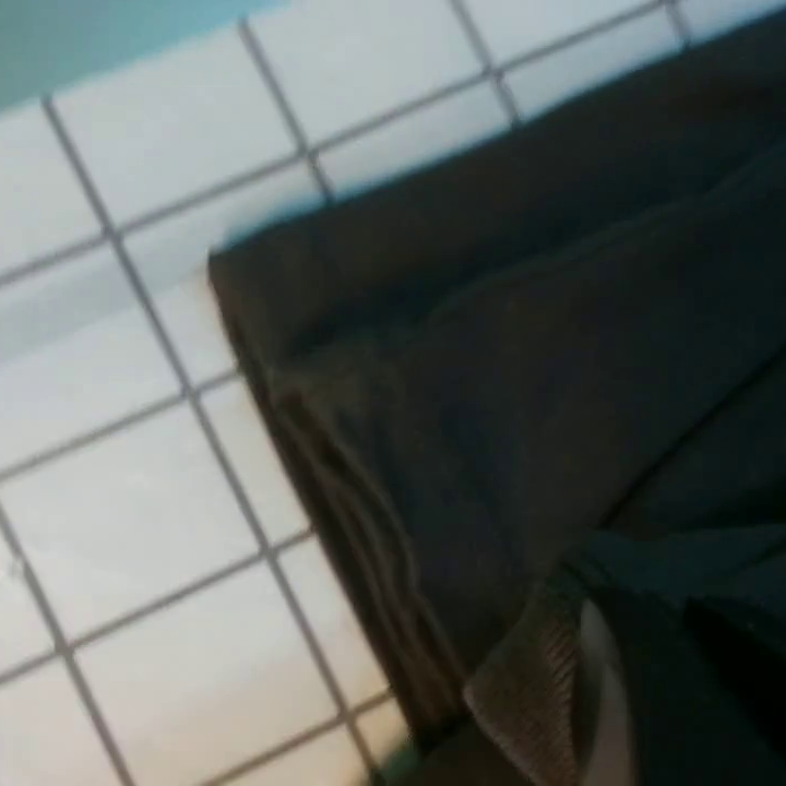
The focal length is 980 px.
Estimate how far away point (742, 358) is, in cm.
22.5
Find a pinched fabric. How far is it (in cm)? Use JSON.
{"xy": [639, 360], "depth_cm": 22.1}
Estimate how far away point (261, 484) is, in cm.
21.2
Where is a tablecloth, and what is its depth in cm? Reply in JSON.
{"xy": [505, 335], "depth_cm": 21.6}
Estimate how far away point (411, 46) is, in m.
0.224
